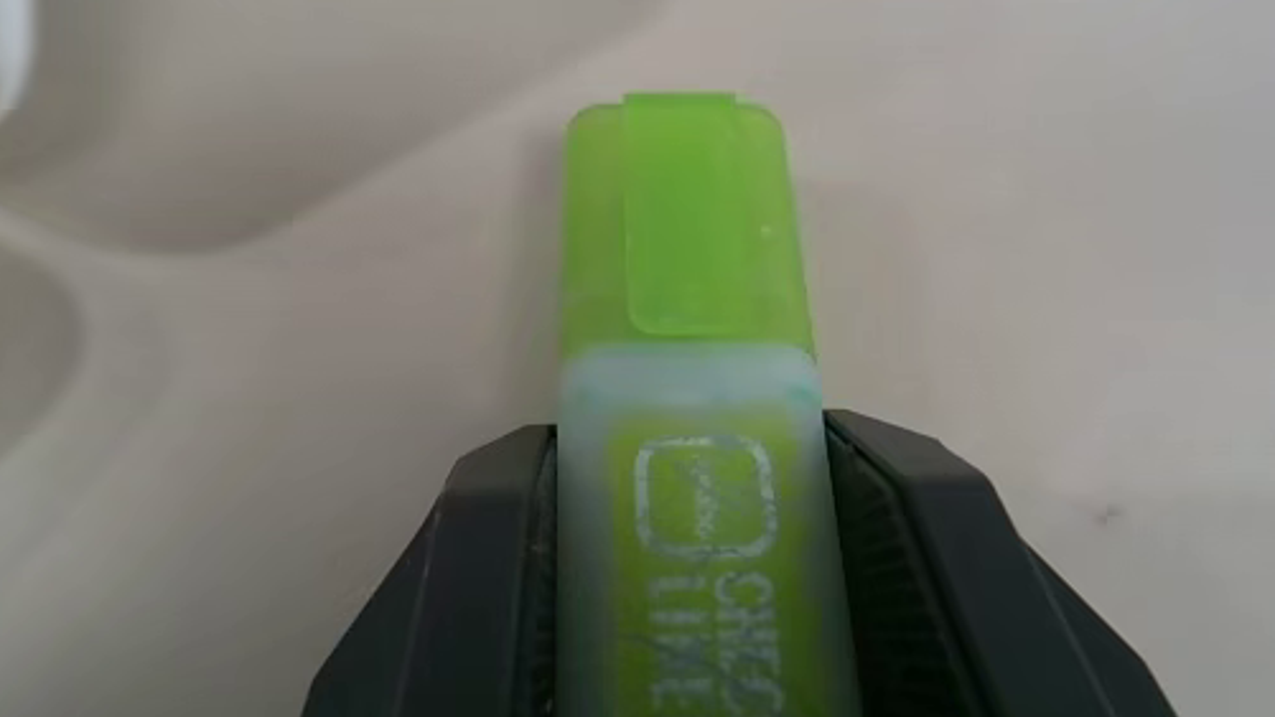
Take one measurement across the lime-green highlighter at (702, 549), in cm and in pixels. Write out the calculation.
Real size ~ 2.2 cm
Opposite edges: (561, 549), (838, 549)
Size in the image = 838 - 561 = 277 px
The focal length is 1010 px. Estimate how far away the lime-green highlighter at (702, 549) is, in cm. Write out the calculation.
Distance from the camera = focal length * real size / size in the image = 1010 * 2.2 / 277 = 8.0 cm
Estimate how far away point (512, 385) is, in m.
0.109
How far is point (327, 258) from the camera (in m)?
0.116
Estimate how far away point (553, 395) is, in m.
0.109
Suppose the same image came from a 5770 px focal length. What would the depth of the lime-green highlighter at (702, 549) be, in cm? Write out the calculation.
Distance from the camera = focal length * real size / size in the image = 5770 * 2.2 / 277 = 45.8 cm
